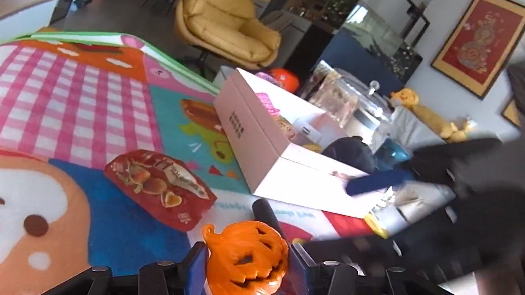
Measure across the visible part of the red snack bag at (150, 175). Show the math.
Physical span ≈ 7.5 cm
Opposite edges: (123, 153), (201, 217)
Apparent span = sqrt((201 - 123)^2 + (217 - 153)^2) = 101 px
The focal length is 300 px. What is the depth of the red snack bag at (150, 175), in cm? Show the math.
Depth = focal length * physical span / apparent span = 300 * 7.5 / 101 = 22.3 cm
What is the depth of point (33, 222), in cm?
14.3
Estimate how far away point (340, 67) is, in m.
2.194
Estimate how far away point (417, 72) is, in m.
2.388
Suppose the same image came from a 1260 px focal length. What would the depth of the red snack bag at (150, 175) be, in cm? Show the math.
Depth = focal length * physical span / apparent span = 1260 * 7.5 / 101 = 93.6 cm
